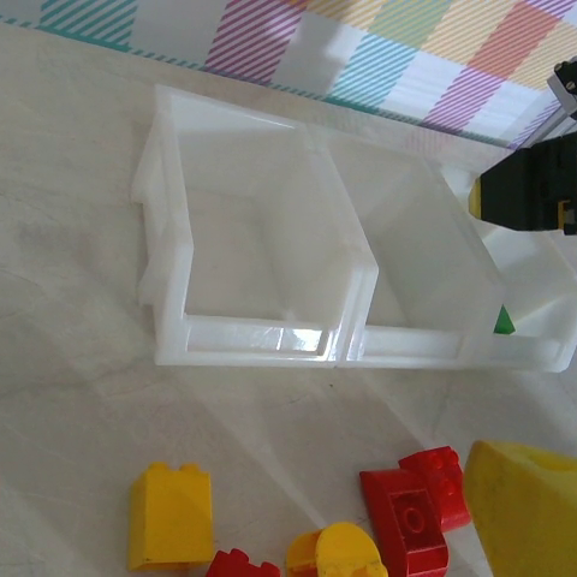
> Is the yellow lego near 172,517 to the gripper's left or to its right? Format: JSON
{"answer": "left"}
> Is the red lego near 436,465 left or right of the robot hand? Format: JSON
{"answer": "right"}
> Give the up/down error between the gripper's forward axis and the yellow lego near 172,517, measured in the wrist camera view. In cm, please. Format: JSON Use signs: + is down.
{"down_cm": 11.1}
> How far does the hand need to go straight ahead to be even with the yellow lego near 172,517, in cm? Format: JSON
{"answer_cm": 7.6}
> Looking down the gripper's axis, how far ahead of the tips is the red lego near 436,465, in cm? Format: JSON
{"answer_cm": 14.7}
